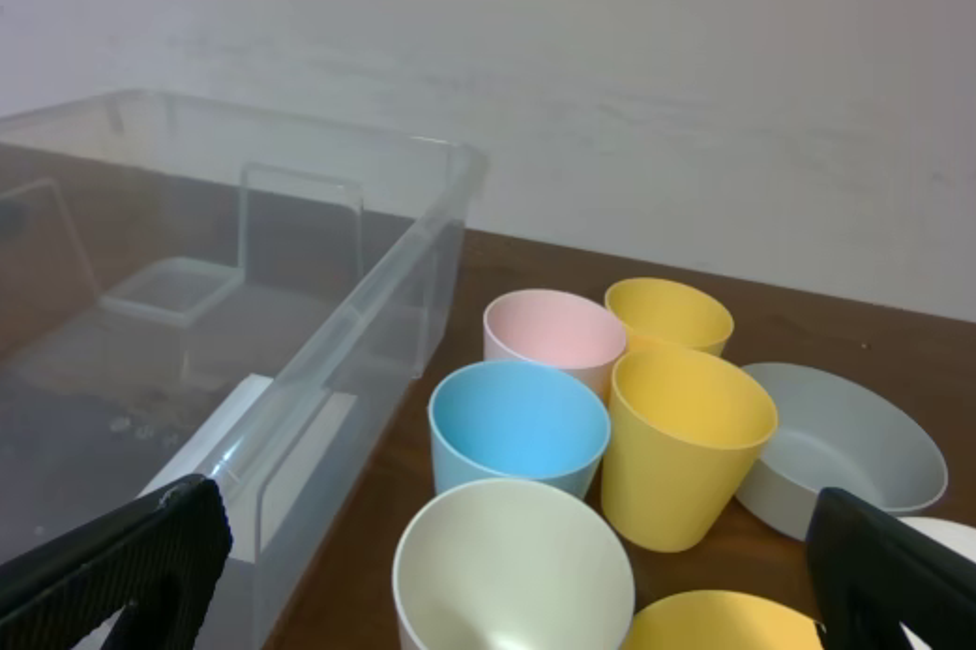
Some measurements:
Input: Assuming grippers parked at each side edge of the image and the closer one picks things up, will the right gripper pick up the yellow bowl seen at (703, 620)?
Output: Yes.
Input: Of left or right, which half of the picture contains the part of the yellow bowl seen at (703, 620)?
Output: Right.
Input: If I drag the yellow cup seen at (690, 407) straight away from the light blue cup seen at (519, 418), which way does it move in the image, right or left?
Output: Right.
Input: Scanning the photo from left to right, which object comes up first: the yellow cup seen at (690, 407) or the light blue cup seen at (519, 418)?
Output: The light blue cup.
